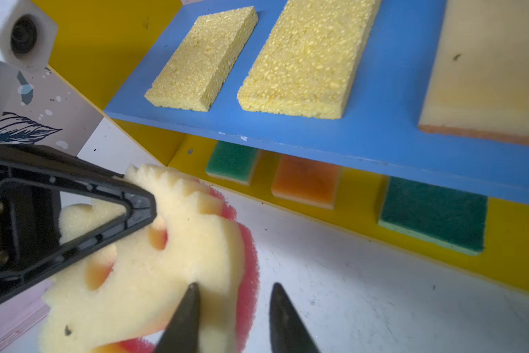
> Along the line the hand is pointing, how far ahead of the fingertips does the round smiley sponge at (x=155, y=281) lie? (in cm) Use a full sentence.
Along the tool axis, the round smiley sponge at (x=155, y=281) sits beyond the tool tip by 0.7 cm.
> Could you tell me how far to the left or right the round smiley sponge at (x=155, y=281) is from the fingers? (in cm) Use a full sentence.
Compared with the fingertips, the round smiley sponge at (x=155, y=281) sits off to the side by 3.3 cm to the left.
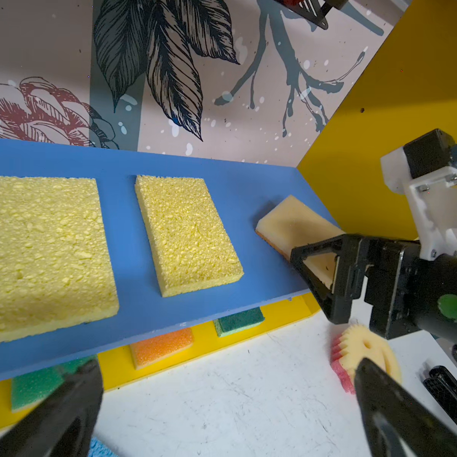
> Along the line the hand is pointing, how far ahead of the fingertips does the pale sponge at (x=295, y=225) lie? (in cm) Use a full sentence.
Along the tool axis, the pale sponge at (x=295, y=225) sits beyond the tool tip by 20.6 cm.
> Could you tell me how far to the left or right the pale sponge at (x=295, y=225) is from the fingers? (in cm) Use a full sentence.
Compared with the fingertips, the pale sponge at (x=295, y=225) sits off to the side by 8.4 cm to the right.
